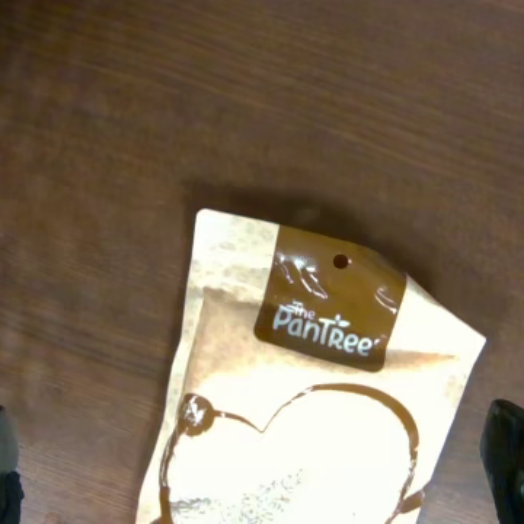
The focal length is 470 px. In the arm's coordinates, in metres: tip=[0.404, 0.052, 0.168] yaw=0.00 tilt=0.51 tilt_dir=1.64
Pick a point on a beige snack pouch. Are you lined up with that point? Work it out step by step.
Beige snack pouch: at (316, 393)
Where the gripper would land: (260, 341)
Gap right in the image ~ 0.030 m
Gap up in the image ~ -0.027 m
Image right, in the arm's axes = (cos(yaw), sin(yaw)) = (cos(0.00), sin(0.00)) = (1.000, 0.000)
Image up, in the arm's axes = (-sin(yaw), cos(yaw)) = (0.000, 1.000)
Move = gap right * image right + gap up * image up = 0.030 * (1.000, 0.000) + (-0.027) * (0.000, 1.000) = (0.030, -0.027) m
New position = tip + move = (0.404, 0.052) + (0.030, -0.027) = (0.434, 0.025) m
Length of the move = sqrt(0.030**2 + (-0.027)**2) = 0.040 m
Lined up (within 0.02 m)? 0.040 >= 0.02, so no
